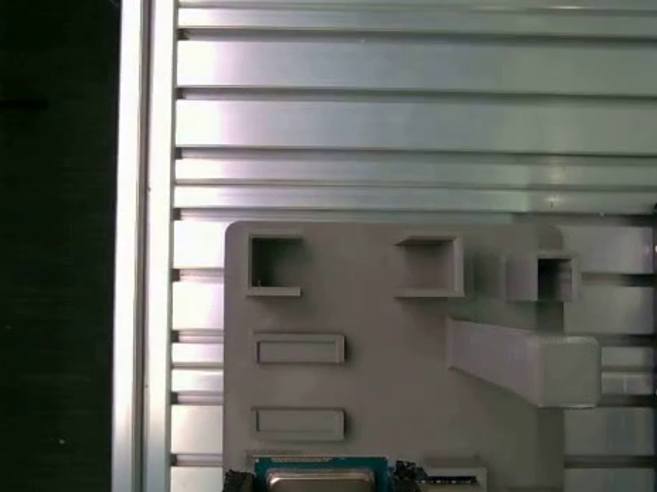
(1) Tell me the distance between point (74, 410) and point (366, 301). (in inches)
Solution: About 40.1 in
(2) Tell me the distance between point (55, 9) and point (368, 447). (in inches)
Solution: About 49.2 in
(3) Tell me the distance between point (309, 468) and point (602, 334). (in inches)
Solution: About 11.6 in
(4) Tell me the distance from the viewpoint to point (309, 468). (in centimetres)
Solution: About 14.8 cm
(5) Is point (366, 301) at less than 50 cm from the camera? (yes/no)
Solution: Yes
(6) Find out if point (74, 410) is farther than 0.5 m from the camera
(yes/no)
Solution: Yes
